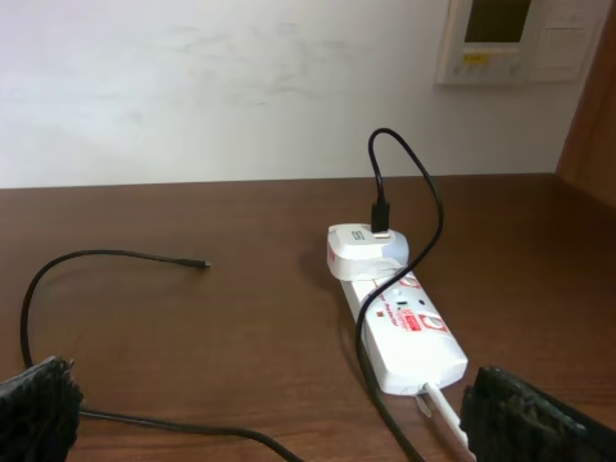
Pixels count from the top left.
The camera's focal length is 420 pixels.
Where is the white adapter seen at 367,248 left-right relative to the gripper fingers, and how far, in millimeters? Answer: 79 millimeters right.
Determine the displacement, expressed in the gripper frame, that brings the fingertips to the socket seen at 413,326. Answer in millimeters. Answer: 106 millimeters right / 129 millimeters down / 189 millimeters forward.
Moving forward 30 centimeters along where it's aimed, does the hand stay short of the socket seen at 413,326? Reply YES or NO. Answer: NO.
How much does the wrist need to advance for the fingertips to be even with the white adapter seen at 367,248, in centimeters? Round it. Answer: Roughly 25 centimeters.
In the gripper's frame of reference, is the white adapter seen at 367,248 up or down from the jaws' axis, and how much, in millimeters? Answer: 95 millimeters down.
